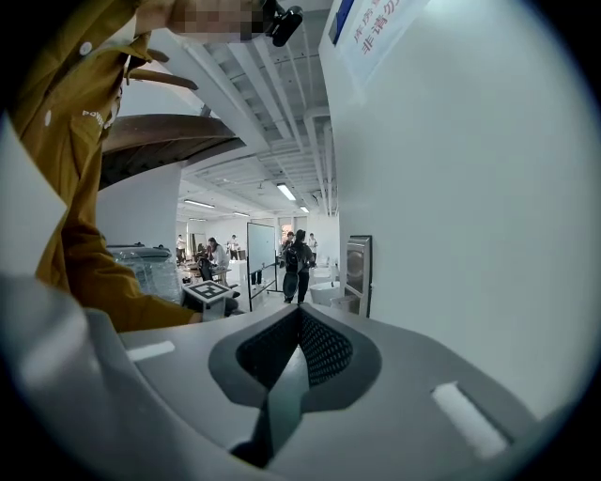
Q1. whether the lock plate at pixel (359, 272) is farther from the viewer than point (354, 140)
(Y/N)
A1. N

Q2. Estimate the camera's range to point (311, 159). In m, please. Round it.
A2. approx. 1.78 meters

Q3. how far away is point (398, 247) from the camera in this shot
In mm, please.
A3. approx. 156 millimeters

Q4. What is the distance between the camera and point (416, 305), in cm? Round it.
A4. approx. 12 centimeters

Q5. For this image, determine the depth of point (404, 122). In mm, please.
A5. approx. 133 millimeters

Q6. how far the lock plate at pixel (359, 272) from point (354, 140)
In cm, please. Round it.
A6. approx. 30 centimeters

